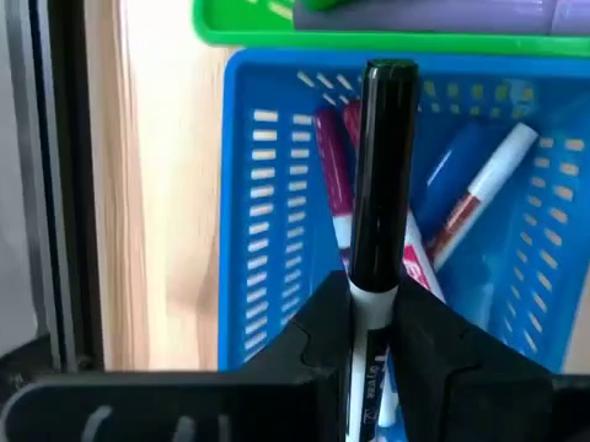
Operator: what length is the black cap
Robot: about 1.7 in
Operator: Which of these is closer to the viewer: the green basket seen at 232,22 or the blue basket seen at 511,275?
Robot: the green basket
Operator: How far back from the lens is the black cap?
Robot: about 2.6 in
